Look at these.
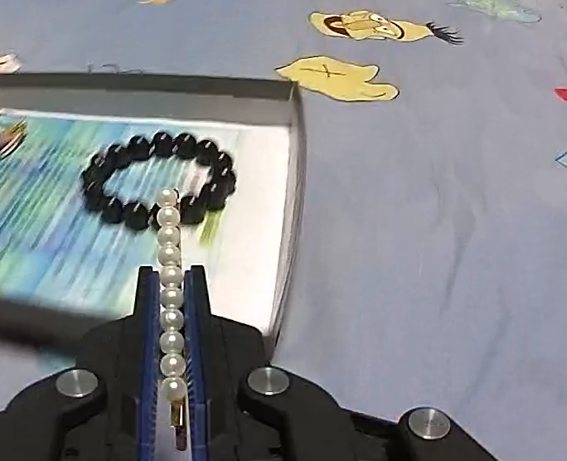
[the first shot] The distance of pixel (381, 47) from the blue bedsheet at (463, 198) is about 0.219 m.
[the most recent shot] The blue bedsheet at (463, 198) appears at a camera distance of 0.297 m.
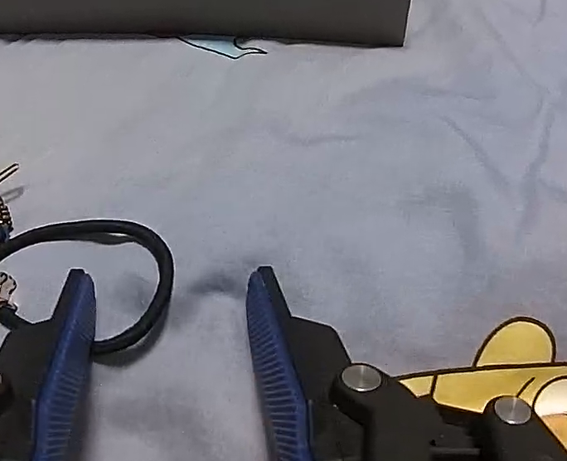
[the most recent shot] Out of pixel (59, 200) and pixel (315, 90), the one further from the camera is pixel (315, 90).
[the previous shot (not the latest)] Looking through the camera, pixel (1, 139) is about 0.314 m away.
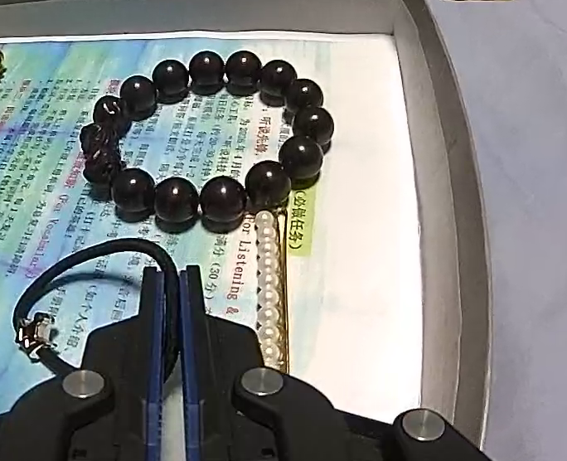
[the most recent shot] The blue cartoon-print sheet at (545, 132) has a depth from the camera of 0.183 m.
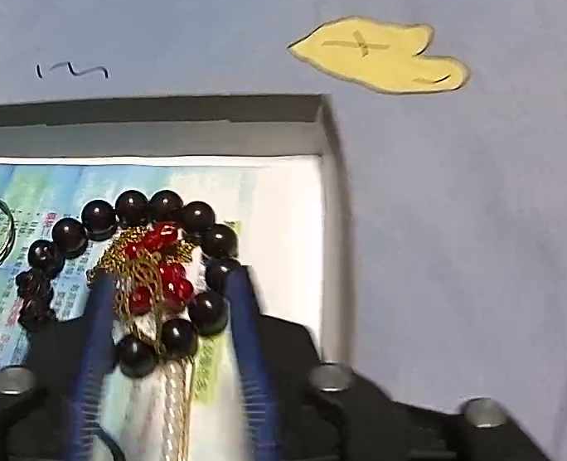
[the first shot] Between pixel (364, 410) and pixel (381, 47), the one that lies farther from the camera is pixel (381, 47).
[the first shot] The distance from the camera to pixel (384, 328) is 0.227 m.
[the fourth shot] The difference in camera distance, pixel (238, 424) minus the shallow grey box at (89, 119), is -0.057 m.
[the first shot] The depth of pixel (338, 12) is 0.520 m.
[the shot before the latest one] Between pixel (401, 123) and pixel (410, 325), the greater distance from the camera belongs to pixel (401, 123).
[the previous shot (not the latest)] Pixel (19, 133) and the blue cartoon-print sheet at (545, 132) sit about 0.214 m from each other.
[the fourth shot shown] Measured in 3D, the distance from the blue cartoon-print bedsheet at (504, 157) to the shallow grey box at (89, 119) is 0.196 m.
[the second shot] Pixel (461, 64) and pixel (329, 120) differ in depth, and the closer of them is pixel (329, 120).
